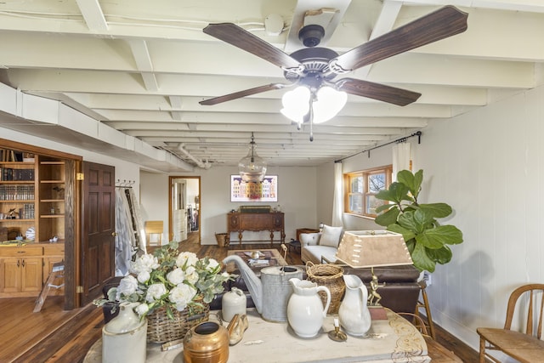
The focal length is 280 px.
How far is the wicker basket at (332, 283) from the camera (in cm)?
150.3
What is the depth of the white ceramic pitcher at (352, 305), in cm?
130.6
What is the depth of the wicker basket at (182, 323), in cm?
123.6
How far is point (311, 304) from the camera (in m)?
1.266
